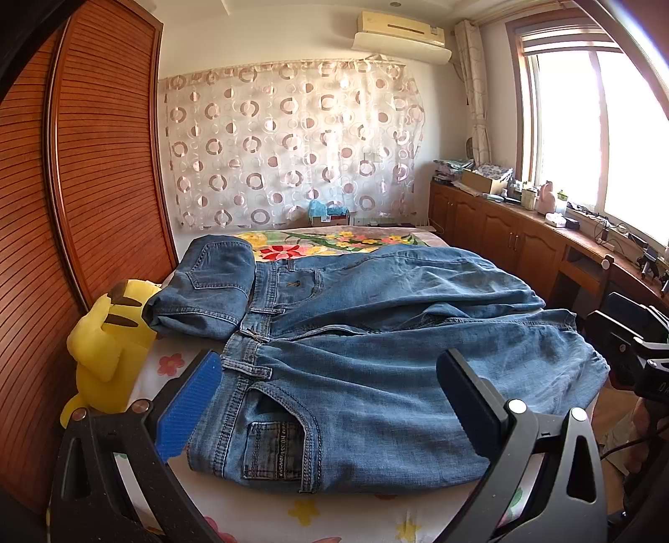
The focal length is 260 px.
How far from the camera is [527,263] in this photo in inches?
44.56

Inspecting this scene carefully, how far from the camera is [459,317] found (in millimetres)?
308

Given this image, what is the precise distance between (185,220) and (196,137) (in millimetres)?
680

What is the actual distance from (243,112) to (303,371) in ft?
6.474

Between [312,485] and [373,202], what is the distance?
2086 mm

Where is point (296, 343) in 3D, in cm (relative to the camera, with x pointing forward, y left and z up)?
(26.6, 3.4, -6.3)

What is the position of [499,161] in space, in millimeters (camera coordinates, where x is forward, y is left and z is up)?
(1549, -1340, 953)

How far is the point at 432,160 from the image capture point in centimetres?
192.5

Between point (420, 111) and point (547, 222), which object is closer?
point (547, 222)

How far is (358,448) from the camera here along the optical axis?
0.543 ft

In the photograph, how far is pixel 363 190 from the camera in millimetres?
1978

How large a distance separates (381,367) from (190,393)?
19.9 cm

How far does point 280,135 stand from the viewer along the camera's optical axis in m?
1.694

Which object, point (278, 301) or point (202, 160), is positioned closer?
point (278, 301)

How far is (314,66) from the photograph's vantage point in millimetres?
1453

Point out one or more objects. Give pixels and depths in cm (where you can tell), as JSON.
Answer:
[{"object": "yellow plush toy", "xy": [106, 354]}, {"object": "flowery sheet", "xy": [301, 511]}, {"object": "big blue denim pants", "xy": [377, 359], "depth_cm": 26.1}]

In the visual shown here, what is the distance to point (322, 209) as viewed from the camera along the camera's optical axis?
1901 millimetres

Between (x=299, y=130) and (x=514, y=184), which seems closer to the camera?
(x=514, y=184)
